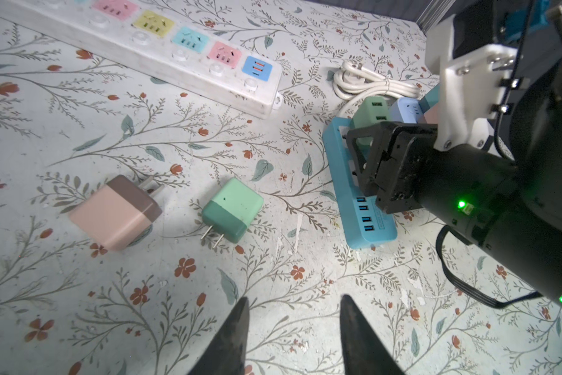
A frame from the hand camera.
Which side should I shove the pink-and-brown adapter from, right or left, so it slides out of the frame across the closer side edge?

right

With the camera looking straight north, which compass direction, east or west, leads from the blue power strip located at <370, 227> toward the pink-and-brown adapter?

west

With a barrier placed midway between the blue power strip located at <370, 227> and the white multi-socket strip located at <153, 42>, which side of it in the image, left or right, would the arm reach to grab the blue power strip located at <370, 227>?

right

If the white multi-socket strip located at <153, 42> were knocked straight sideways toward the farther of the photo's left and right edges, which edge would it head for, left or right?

right

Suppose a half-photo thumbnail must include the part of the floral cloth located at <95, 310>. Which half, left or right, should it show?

left

